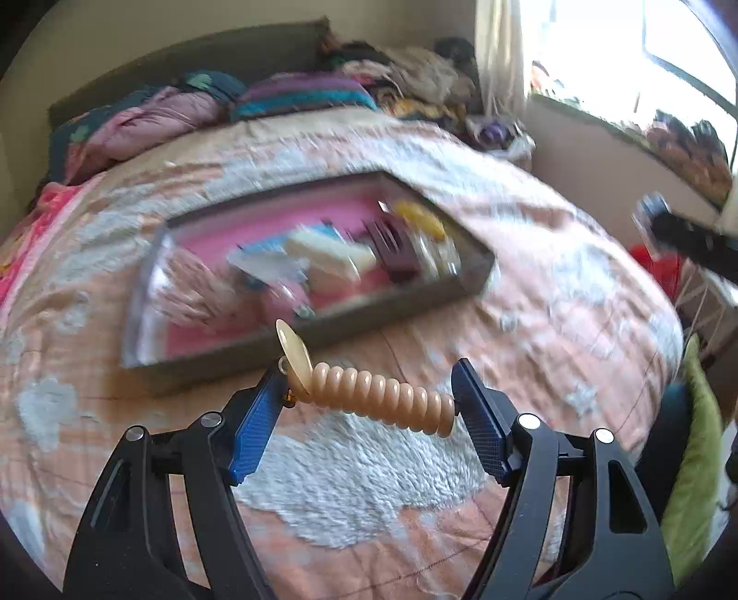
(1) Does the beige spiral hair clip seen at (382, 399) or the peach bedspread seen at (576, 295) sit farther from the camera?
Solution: the peach bedspread
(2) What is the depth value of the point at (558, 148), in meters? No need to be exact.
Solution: approx. 1.25 m
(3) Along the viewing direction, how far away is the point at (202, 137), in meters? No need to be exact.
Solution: approx. 0.78 m
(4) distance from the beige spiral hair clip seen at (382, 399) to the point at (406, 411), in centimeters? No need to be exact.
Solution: approx. 1 cm
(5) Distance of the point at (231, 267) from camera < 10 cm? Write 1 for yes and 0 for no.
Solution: 0
